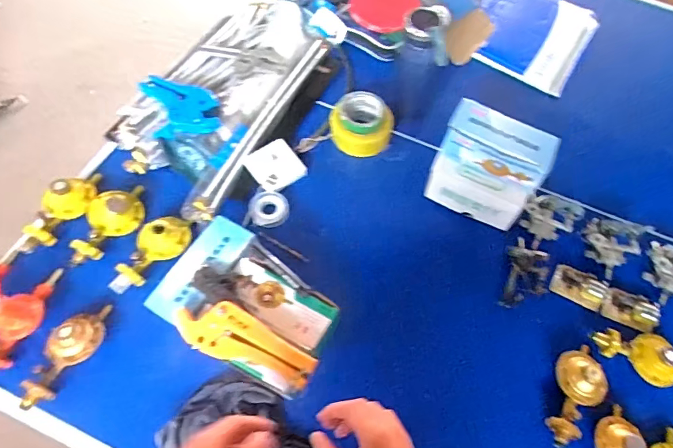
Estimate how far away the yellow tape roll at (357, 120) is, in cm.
90.2
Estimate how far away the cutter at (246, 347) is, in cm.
64.3
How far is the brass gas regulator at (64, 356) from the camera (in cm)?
67.4
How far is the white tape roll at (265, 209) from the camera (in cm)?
83.5
